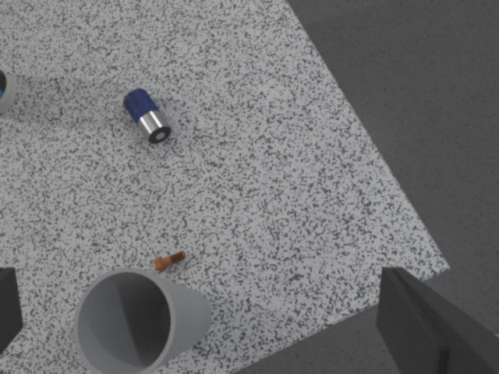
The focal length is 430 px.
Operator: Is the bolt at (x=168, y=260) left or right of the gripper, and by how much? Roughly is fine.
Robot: 54 mm to the left, approximately.
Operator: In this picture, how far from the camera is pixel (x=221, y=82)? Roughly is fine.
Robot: Around 427 mm.
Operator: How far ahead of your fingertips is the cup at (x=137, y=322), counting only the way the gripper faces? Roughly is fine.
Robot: The cup at (x=137, y=322): 202 mm.
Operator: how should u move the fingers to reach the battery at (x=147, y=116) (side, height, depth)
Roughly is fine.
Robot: 77 mm to the left, 10 mm up and 310 mm forward in the hand's frame.
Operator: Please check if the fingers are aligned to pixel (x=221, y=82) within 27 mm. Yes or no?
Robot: No
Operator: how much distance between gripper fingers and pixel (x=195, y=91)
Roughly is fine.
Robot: Distance is 346 mm.
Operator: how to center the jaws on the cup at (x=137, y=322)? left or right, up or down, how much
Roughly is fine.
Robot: That's 72 mm to the left and 137 mm down.
